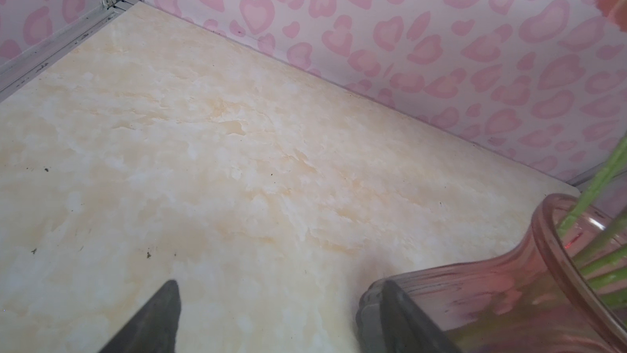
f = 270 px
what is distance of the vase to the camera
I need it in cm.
17.5 centimetres
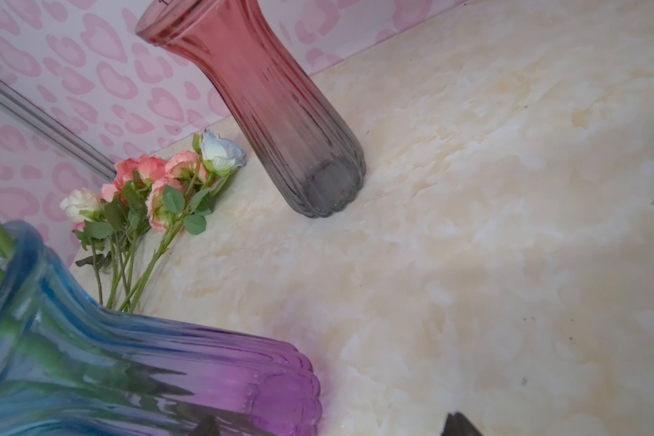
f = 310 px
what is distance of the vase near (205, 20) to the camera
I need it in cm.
19.7 centimetres
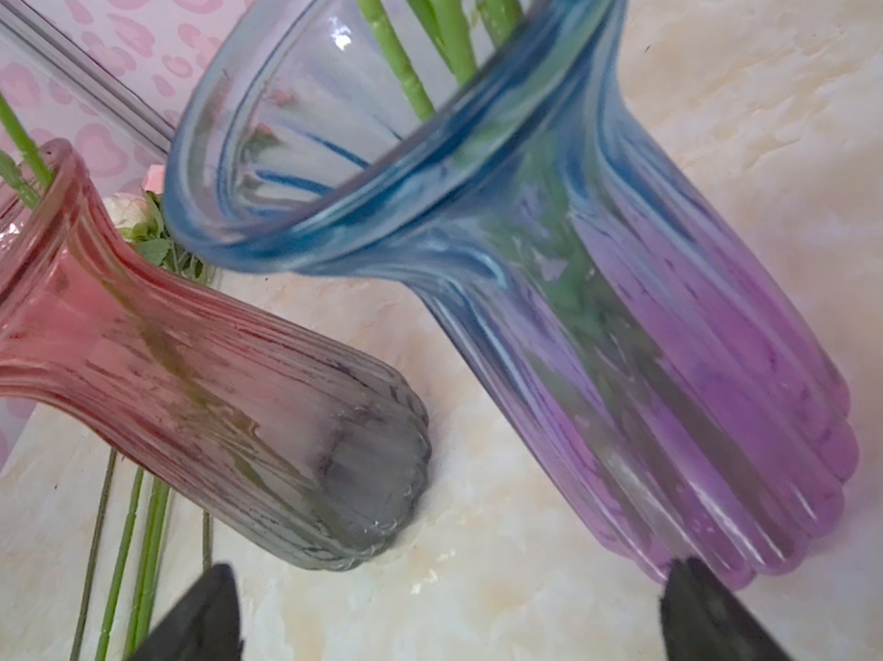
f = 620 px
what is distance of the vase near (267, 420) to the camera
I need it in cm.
25.9 centimetres
